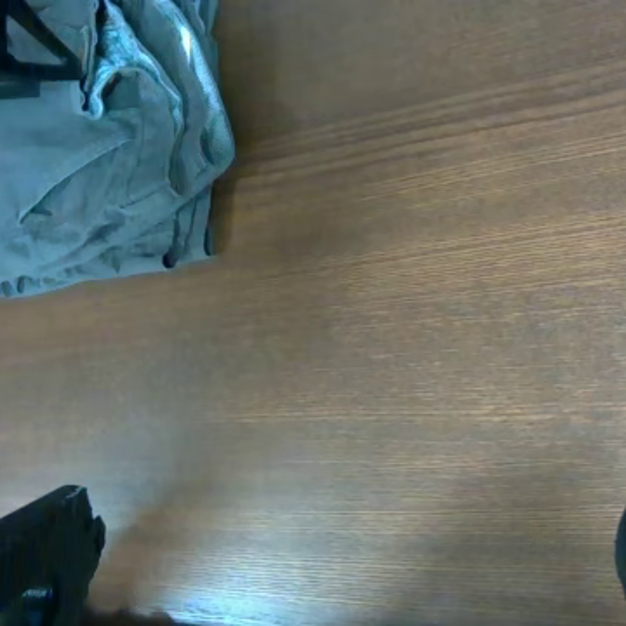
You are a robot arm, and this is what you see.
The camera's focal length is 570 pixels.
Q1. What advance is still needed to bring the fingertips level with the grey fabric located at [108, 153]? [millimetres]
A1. 393

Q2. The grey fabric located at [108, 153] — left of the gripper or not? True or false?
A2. true

